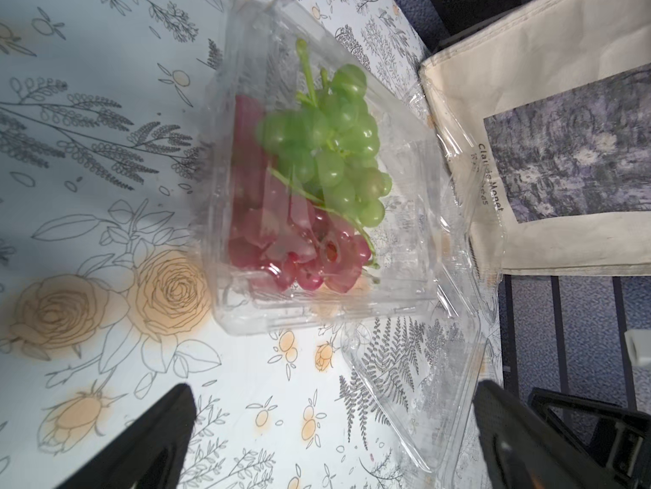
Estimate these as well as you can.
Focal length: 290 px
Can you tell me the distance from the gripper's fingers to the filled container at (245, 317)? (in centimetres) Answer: approximately 9 centimetres
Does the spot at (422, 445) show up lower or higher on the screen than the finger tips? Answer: lower
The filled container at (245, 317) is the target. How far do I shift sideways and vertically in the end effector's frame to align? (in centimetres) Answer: left: 5 centimetres, down: 3 centimetres
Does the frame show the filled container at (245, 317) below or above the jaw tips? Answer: above
